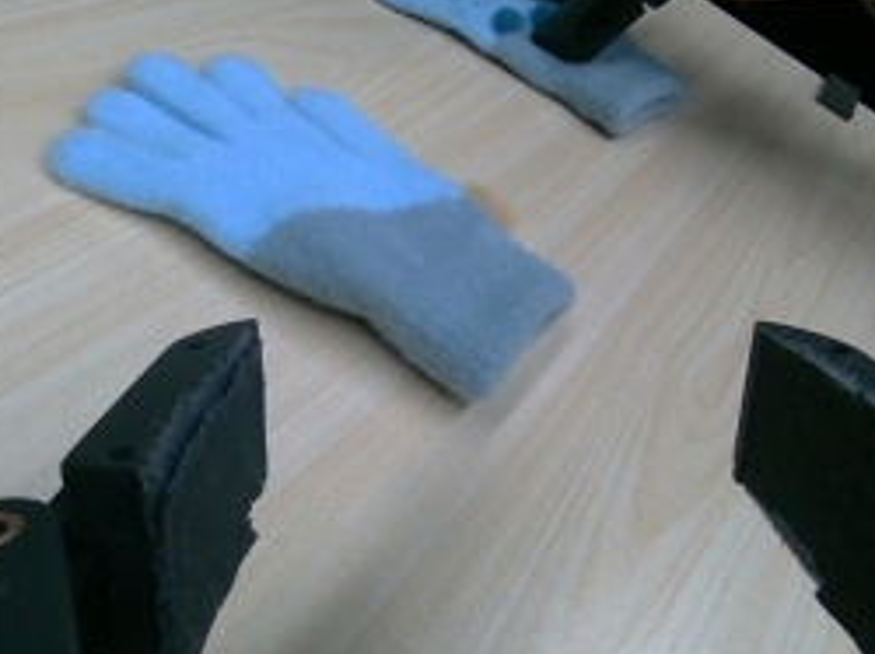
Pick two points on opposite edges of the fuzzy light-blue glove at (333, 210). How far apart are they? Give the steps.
Real size: about 13.1 cm
Opposite edges: (110, 90), (544, 324)
Apparent size = sqrt((544 - 110)^2 + (324 - 90)^2) = 493 px
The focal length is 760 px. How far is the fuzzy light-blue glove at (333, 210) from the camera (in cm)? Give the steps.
Depth = focal length * real size / apparent size = 760 * 13.1 / 493 = 20.2 cm
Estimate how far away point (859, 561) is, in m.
0.078
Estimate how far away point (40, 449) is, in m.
0.142
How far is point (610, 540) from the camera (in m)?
0.175
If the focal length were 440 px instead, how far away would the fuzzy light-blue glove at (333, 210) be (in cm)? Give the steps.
Depth = focal length * real size / apparent size = 440 * 13.1 / 493 = 11.7 cm
